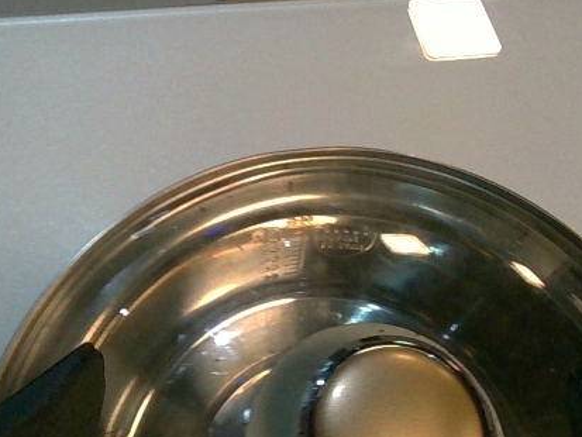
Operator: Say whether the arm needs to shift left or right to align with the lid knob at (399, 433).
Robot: Right, as far as I can tell.
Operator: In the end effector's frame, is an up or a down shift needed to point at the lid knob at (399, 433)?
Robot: Shift down.
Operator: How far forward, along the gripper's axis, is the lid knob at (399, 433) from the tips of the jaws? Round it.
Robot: 1 centimetre or so.
